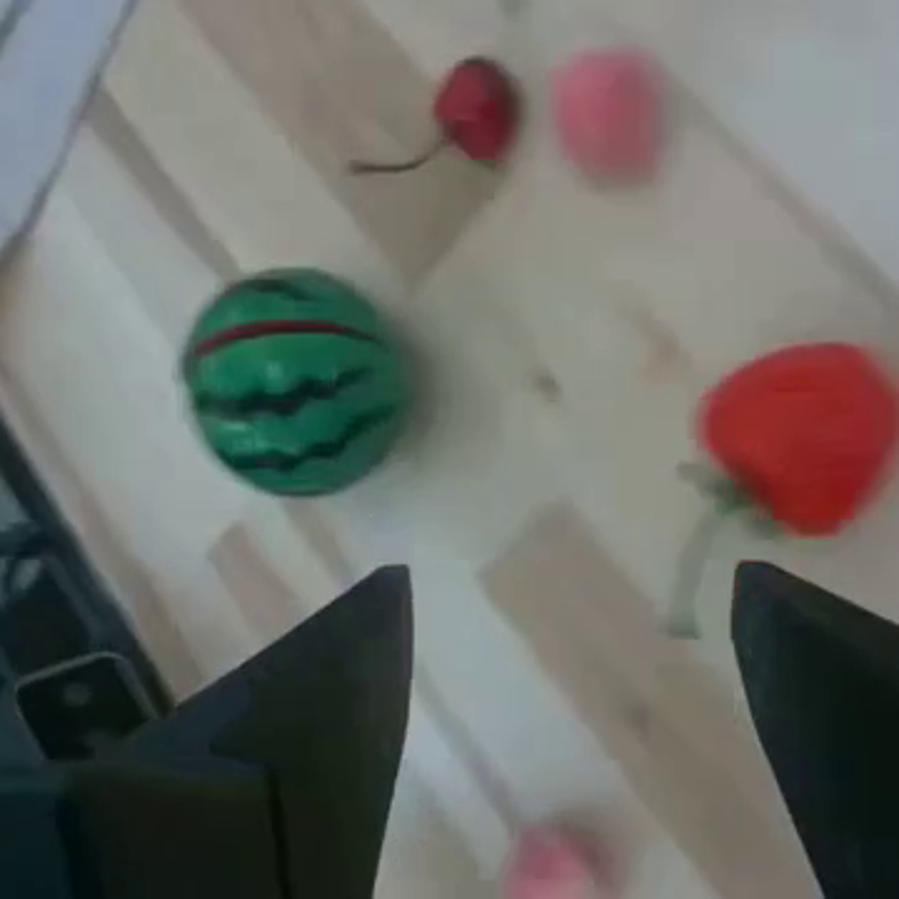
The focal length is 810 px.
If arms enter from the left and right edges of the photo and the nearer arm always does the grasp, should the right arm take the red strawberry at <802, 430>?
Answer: yes
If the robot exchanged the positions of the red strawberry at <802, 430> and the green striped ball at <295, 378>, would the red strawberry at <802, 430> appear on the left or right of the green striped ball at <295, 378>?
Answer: left
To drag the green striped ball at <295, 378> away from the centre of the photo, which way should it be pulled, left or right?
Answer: left
